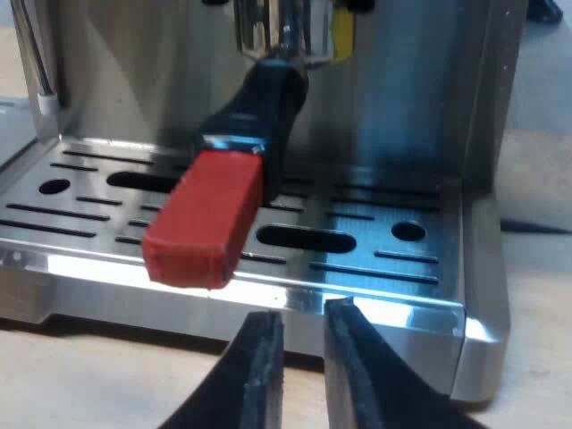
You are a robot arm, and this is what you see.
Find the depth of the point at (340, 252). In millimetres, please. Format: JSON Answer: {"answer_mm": 309}
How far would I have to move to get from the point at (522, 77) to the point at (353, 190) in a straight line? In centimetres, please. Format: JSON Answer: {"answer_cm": 18.4}
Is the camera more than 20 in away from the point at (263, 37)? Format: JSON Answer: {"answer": false}
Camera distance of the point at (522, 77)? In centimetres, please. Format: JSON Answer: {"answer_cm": 42.6}
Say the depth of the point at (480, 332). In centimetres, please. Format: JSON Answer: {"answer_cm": 25.5}
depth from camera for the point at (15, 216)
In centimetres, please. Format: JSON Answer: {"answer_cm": 32.4}
